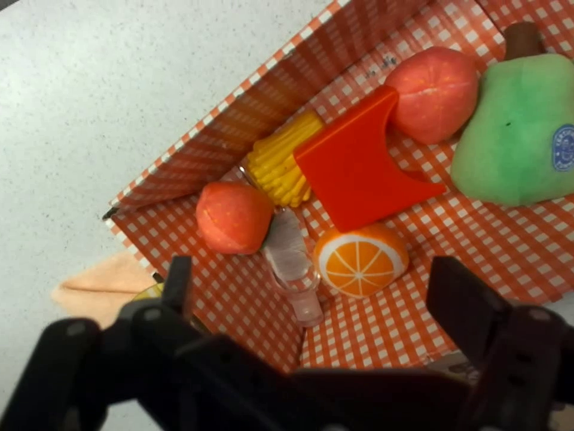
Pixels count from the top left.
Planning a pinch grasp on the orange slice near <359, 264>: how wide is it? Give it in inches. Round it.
It's about 2 in across.
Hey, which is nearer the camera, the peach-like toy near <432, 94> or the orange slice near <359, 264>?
The peach-like toy.
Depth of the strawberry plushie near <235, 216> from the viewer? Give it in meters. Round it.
Its depth is about 0.27 m.
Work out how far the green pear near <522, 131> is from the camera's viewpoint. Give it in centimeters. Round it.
I'd estimate 22 cm.
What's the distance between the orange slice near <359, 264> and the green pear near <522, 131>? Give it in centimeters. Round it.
Close to 11 cm.
